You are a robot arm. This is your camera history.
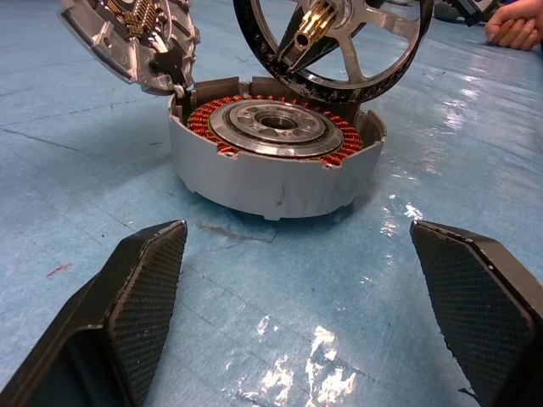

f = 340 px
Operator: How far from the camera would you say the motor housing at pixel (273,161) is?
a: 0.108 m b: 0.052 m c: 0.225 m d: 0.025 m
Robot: a
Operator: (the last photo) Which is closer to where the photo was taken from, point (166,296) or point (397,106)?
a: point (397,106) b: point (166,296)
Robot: b
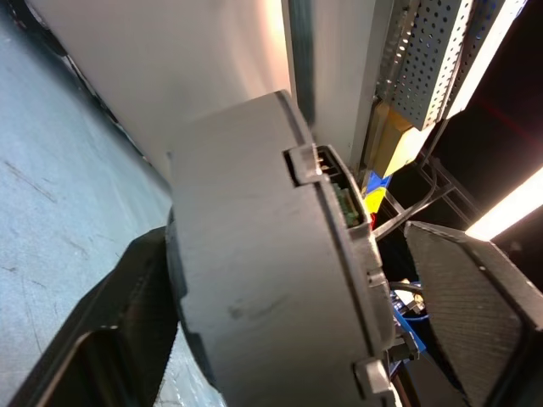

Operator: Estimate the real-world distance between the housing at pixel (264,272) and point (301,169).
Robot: 0.024 m.
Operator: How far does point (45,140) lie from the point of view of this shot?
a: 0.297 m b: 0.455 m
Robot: a
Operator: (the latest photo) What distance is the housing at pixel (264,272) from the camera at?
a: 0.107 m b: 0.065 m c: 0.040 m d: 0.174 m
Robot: b
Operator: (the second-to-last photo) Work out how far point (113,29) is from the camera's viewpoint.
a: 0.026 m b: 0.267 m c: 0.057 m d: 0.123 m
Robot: d
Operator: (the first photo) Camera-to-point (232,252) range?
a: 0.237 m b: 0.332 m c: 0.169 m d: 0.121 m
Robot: d
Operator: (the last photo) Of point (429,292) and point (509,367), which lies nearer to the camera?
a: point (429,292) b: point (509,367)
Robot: b
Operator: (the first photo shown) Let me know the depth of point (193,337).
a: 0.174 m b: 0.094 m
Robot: b
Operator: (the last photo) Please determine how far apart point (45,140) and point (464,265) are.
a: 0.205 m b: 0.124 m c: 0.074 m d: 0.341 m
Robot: d
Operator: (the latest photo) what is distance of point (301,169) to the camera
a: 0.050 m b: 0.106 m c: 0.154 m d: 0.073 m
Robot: d
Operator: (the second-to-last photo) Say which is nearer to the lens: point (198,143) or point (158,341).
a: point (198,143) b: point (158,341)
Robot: b
